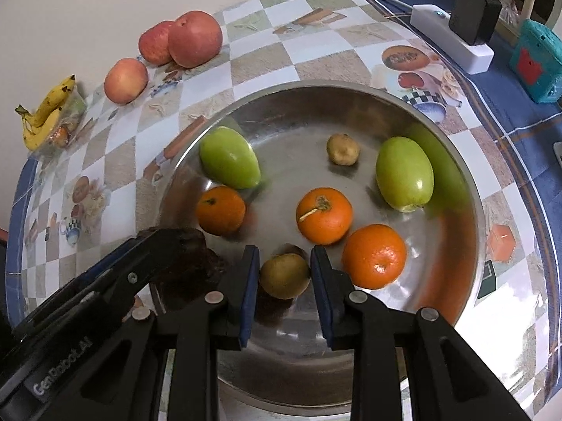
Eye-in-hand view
If the photo were flipped upside down, which of the small tan fruit @ (342, 149) or the white power strip @ (429, 19) would end up nearer the top edge?
The small tan fruit
Which way does the white power strip @ (429, 19) travel if it's shoved outward, away from the photo's middle, left or right?
Right
Relative to the white power strip @ (429, 19), is steering to the left a move toward or away from it?
Away from
